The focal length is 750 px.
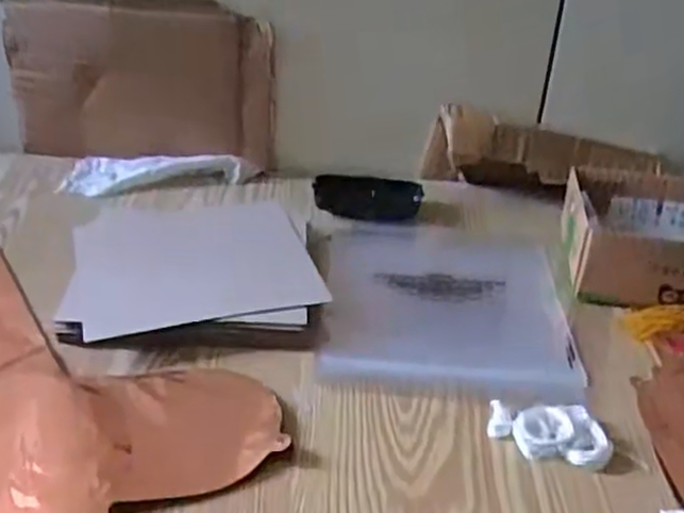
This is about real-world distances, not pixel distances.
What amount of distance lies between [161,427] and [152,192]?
0.350 meters

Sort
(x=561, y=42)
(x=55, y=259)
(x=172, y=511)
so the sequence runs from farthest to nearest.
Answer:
(x=561, y=42) → (x=55, y=259) → (x=172, y=511)

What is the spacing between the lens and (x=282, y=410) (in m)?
0.525

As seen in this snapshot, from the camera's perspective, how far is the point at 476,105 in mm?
816

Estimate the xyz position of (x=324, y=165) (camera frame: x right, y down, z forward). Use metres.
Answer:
(-0.019, -0.100, 0.821)

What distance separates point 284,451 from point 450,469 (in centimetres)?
11.0

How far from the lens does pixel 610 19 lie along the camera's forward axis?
737 mm

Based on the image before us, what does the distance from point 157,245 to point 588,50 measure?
0.469m

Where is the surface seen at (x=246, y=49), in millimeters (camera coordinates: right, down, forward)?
(-103, -222, 800)

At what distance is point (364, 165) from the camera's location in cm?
82.5

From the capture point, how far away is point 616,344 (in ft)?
2.000

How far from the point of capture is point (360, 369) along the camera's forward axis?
575mm

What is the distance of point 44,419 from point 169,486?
107 mm

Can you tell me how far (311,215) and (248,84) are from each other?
175 mm

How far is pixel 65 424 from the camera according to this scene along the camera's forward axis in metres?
0.500

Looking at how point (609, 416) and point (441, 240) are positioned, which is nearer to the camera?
point (609, 416)

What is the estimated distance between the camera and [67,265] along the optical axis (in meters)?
0.666

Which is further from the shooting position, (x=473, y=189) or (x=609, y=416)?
(x=473, y=189)

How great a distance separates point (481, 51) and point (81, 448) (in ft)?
1.857

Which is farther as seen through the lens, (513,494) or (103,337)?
(103,337)

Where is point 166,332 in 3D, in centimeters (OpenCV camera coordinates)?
(-14.1, 6.1, 59.5)

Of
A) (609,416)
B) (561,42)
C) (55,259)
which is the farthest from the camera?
(561,42)

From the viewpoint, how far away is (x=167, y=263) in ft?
2.163
